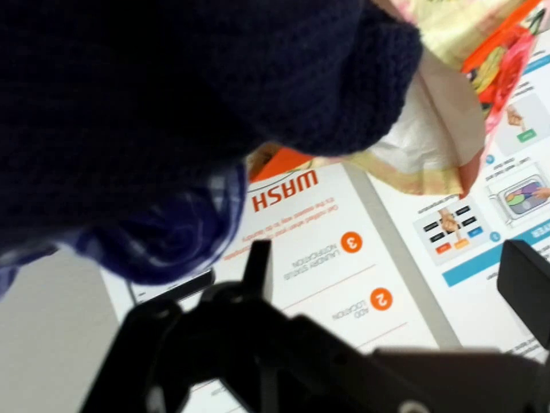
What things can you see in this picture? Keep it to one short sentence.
I can see dark knitted fabric, a shiny blue-purple item, a colorful crinkled item, printed instruction signs and black gripper parts.
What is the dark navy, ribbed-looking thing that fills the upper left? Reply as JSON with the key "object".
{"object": "knitted fabric"}
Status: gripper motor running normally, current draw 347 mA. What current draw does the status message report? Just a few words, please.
347 mA
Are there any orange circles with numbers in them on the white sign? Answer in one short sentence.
Yes, the white sign has numbered orange circles.
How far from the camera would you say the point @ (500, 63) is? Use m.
0.235 meters
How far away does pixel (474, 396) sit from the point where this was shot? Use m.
0.080 meters
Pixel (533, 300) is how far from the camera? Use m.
0.135 meters
